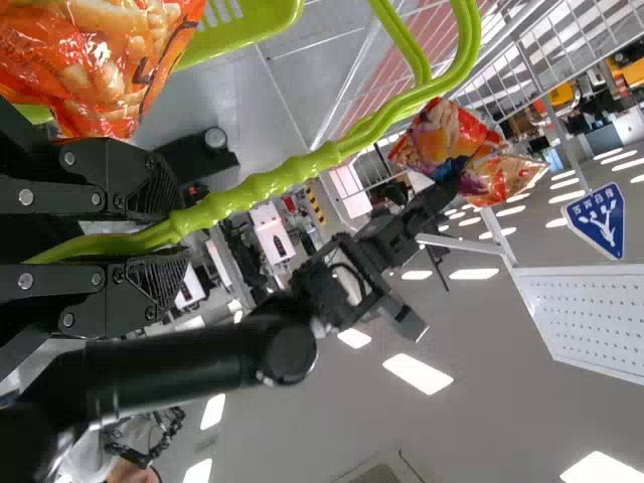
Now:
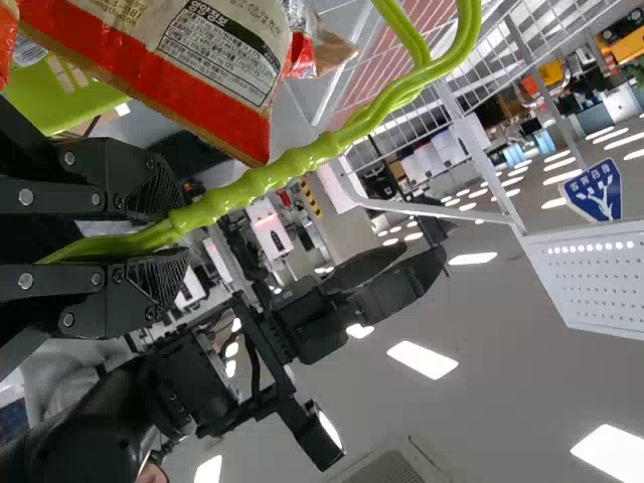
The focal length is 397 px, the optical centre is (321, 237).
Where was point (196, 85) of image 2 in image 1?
moved
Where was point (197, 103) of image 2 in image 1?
moved
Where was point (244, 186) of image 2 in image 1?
moved
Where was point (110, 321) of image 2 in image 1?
on the gripper
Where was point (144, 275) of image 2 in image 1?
on the gripper
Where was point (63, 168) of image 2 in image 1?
on the gripper
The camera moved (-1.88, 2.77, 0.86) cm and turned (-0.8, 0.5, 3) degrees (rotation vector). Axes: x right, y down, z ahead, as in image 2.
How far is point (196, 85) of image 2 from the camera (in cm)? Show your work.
Match in image 1: it moved, so can't triangulate
Estimated depth ≈ 16.8 cm
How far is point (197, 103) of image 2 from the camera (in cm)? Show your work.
Match in image 1: it moved, so can't triangulate
Estimated depth ≈ 17.0 cm
